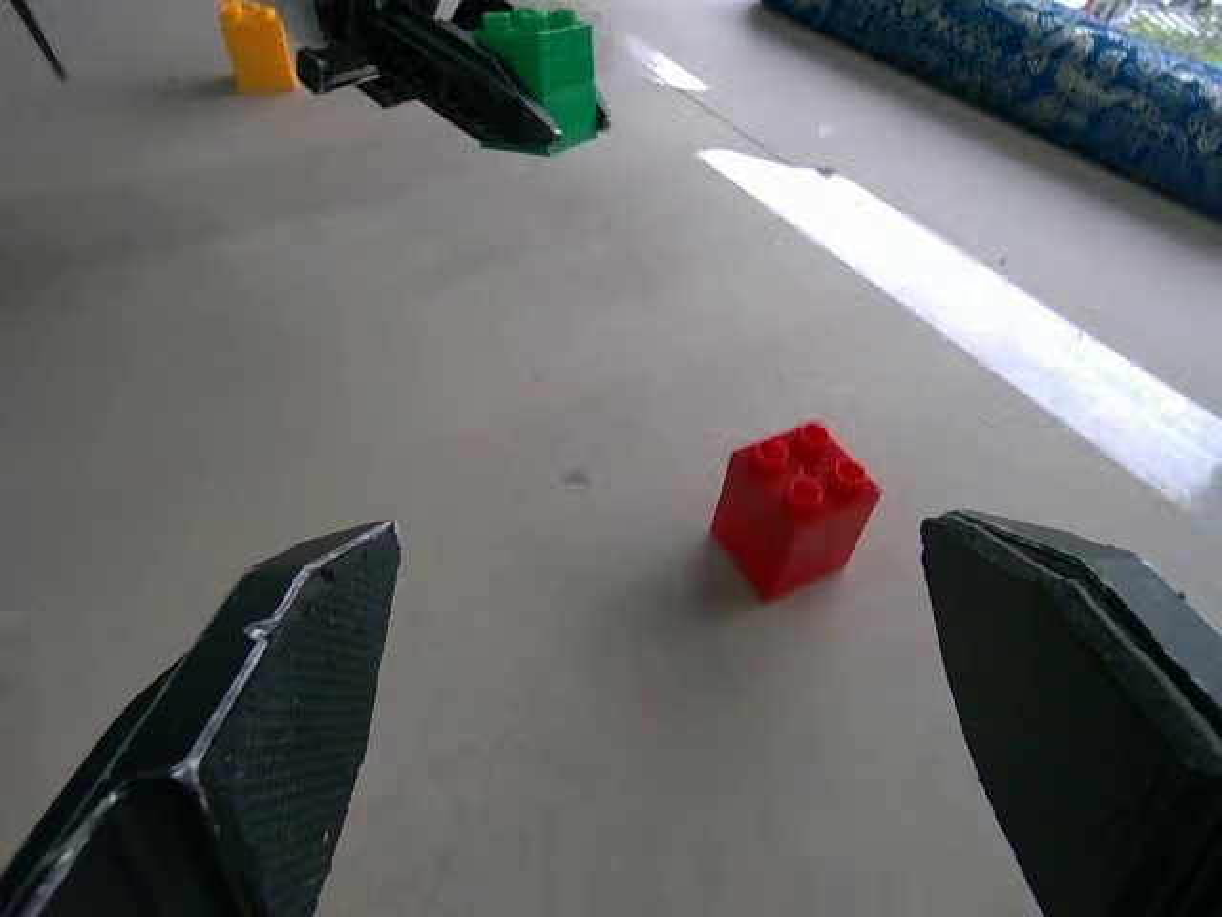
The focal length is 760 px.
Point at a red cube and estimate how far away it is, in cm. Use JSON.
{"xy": [795, 505], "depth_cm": 19.9}
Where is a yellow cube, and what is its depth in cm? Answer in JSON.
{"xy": [270, 77], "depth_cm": 42.7}
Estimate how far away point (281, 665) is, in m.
0.07
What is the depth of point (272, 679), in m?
0.07
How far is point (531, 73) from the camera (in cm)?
26.8
